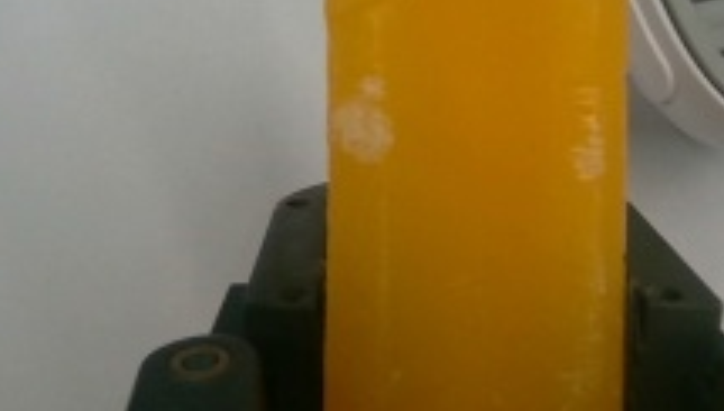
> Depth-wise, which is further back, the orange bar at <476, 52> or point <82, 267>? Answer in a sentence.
Out of the orange bar at <476, 52> and point <82, 267>, the one further from the camera is point <82, 267>.
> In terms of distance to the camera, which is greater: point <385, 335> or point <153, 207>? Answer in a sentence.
Given point <385, 335> and point <153, 207>, the farther one from the lens is point <153, 207>.
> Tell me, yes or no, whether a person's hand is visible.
No, there is no hand in view.
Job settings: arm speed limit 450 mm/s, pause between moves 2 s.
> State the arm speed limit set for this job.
The arm speed limit is 450 mm/s.
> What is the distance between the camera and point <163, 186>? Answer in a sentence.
In this image, the depth of point <163, 186> is roughly 218 mm.
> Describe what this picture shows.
A smooth orange-yellow bar with a few whitish scuffs stands in front of dark gripper parts, against a pale grey surface with part of a rounded white object at the upper right.
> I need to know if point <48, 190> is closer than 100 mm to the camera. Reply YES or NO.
NO
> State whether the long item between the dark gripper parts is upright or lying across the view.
It runs upright through the view.
